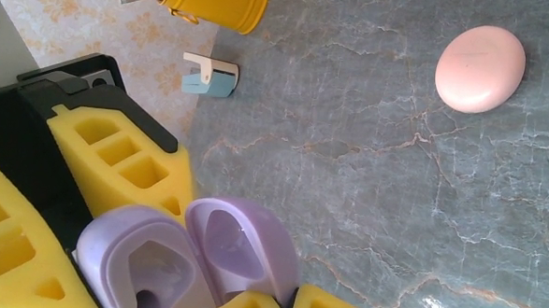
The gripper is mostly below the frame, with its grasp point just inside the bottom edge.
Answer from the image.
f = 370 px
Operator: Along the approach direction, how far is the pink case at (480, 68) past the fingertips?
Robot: About 13.7 cm.
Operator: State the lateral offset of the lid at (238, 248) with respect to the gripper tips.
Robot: 1.2 cm left or so.
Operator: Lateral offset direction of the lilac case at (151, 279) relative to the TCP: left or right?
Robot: It's left for the lilac case at (151, 279).
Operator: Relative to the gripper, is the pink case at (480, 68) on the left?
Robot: No
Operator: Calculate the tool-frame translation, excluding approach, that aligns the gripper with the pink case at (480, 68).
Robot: The gripper should go 10.5 cm right and 3.4 cm up.
